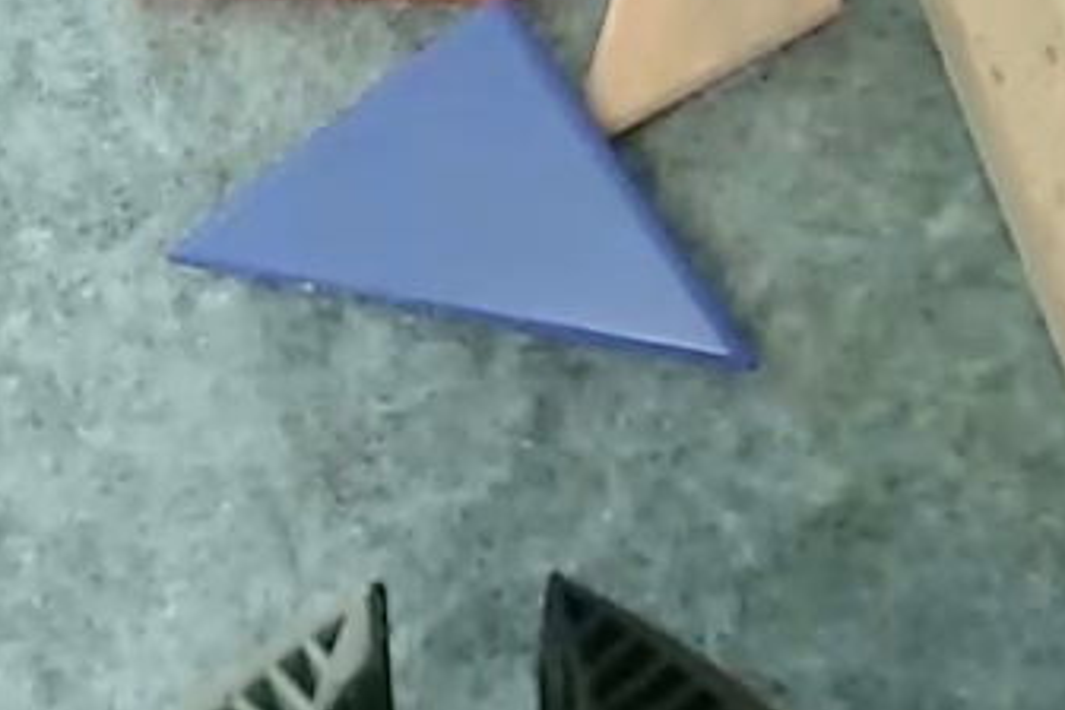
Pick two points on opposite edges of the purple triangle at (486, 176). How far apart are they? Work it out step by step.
Real size ~ 3.3 cm
Endpoints: (462, 315), (516, 12)
Apparent size = sqrt((516 - 462)**2 + (315 - 12)**2) = 308 px
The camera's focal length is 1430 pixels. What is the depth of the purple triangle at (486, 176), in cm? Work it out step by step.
Depth = focal length * real size / apparent size = 1430 * 3.3 / 308 = 15.3 cm
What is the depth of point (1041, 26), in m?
0.152
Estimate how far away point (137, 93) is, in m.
0.177
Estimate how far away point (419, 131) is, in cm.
15.6
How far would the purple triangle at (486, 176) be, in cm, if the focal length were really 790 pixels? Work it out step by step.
Depth = focal length * real size / apparent size = 790 * 3.3 / 308 = 8.5 cm
